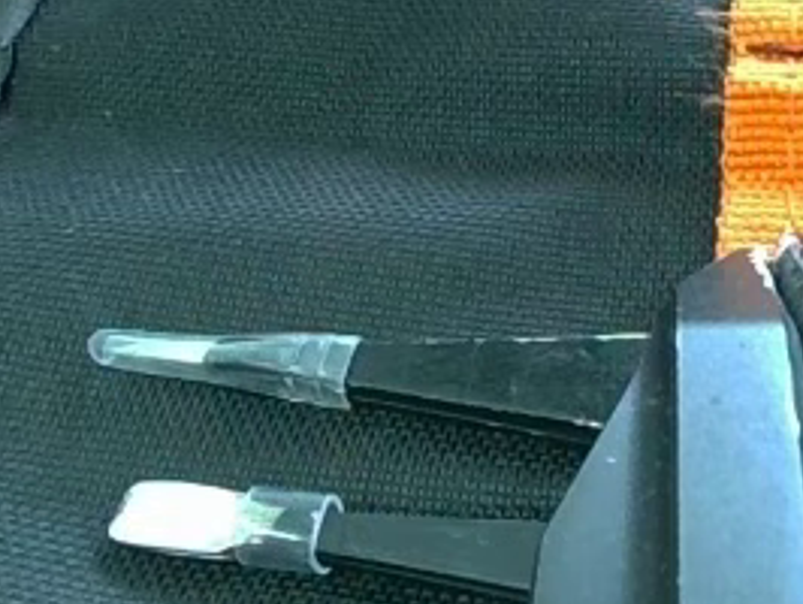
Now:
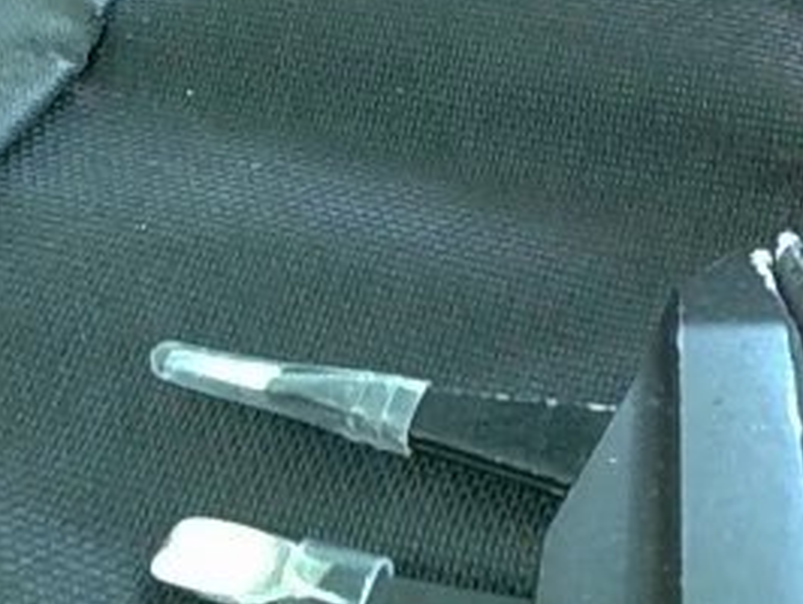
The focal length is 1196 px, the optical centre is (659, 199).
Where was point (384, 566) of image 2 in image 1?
[333, 502]
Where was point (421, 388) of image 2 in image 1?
[353, 342]
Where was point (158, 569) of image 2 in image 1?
[115, 533]
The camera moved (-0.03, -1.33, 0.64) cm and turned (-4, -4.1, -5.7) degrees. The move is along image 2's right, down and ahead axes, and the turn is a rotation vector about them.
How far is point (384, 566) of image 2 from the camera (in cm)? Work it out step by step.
Match in image 1: (333, 502)
Lens distortion: small
Corrected for the turn = (333, 502) rotated by (4, 4.1, 5.7) degrees = (404, 382)
Parallax in y = 382 - 566 = -184 px
Pixels from centre = 382 - 199 = 183 px
Depth = (focal length * move down - pixels from centre * move ahead) / parallax = (1196 * (-1.33) - 183 * 0.64) / (-184) = (-1590.68 - 117.12) / (-184) = -1707.8 / (-184) = 9.3 cm
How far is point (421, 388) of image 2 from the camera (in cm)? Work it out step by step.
Match in image 1: (353, 342)
Lens distortion: small
Corrected for the turn = (353, 342) rotated by (4, 4.1, 5.7) degrees = (436, 230)
Parallax in y = 230 - 388 = -158 px
Pixels from centre = 230 - 199 = 31 px
Depth = (focal length * move down - pixels from centre * move ahead) / parallax = (1196 * (-1.33) - 31 * 0.64) / (-158) = (-1590.68 - 19.84) / (-158) = -1610.52 / (-158) = 10.2 cm
